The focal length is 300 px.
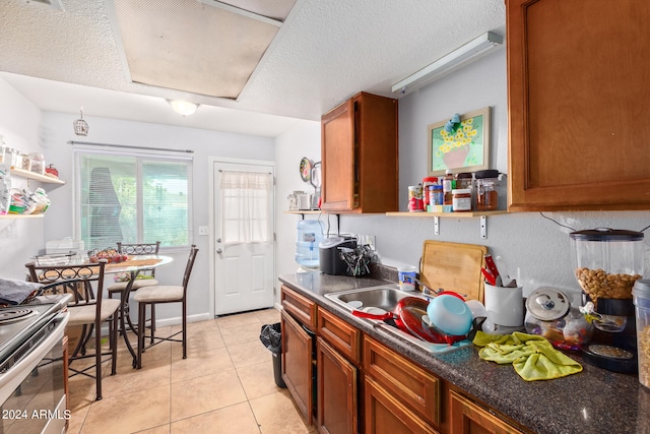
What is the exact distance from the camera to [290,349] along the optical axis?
6.89 feet

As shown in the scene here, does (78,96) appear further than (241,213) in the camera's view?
No

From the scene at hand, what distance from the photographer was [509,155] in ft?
3.47

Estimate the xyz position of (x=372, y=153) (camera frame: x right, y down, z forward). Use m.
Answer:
(0.32, -0.43, 2.05)

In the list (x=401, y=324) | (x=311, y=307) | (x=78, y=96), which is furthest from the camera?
(x=78, y=96)

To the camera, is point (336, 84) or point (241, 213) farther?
point (241, 213)

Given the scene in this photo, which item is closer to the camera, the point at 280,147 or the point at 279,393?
the point at 279,393

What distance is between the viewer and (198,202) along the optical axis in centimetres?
387

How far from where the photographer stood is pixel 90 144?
3322mm

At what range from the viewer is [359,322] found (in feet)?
4.48

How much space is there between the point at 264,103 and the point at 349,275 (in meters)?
1.43

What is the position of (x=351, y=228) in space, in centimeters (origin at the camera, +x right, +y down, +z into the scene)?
(23, 10, 263)

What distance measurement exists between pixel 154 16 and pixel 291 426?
7.74 ft

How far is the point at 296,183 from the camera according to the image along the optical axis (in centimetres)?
371

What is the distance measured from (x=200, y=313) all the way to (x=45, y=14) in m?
3.41

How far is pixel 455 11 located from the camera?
3.94 ft

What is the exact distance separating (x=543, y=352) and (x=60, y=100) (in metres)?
4.03

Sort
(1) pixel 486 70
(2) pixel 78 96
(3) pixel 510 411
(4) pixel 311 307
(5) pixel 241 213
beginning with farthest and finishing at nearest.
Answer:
(5) pixel 241 213, (2) pixel 78 96, (4) pixel 311 307, (1) pixel 486 70, (3) pixel 510 411

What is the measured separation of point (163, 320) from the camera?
3.69 metres

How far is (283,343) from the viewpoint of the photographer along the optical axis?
2.24 metres

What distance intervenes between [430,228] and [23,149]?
356 centimetres

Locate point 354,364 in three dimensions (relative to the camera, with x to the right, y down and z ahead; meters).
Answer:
(0.14, 0.69, 1.42)

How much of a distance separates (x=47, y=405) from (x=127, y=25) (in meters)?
1.74
